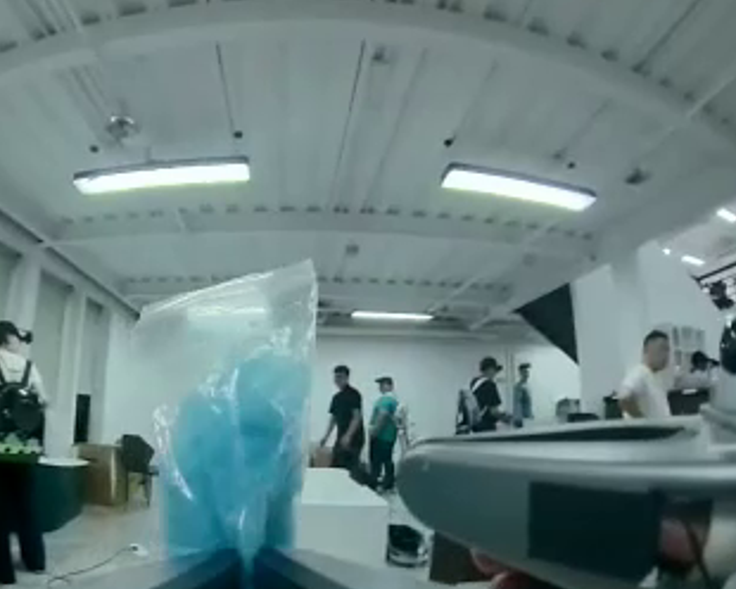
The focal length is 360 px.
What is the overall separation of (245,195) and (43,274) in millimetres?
2260

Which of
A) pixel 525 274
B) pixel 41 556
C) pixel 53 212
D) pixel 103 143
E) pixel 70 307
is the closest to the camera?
pixel 41 556

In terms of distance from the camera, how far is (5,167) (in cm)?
171.7

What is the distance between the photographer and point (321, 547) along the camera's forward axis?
183.0 centimetres

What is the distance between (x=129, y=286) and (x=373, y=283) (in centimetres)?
321.2

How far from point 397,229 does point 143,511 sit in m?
3.580

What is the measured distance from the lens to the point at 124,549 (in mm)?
1665

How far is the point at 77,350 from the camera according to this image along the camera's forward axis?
3.011 m

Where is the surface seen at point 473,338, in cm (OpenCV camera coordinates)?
(161.2, 62.7, 566.1)

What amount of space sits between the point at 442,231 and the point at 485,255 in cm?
103.7

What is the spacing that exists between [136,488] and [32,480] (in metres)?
2.397

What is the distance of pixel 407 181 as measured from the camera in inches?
113.35

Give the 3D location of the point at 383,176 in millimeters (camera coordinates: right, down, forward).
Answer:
(137, -877, 2795)

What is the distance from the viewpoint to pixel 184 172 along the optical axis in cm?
191.4

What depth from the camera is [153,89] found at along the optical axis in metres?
1.654

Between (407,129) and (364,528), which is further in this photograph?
(407,129)

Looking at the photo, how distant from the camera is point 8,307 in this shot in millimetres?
2107

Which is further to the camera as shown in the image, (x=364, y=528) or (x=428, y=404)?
(x=428, y=404)

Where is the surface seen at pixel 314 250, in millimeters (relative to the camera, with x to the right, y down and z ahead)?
(-548, -476, 3883)

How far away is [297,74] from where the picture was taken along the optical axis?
71.79 inches

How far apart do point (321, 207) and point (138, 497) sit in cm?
363.0

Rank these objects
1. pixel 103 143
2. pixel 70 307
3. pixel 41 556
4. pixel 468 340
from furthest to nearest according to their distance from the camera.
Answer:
pixel 468 340 → pixel 70 307 → pixel 103 143 → pixel 41 556

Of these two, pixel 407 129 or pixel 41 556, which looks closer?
pixel 41 556
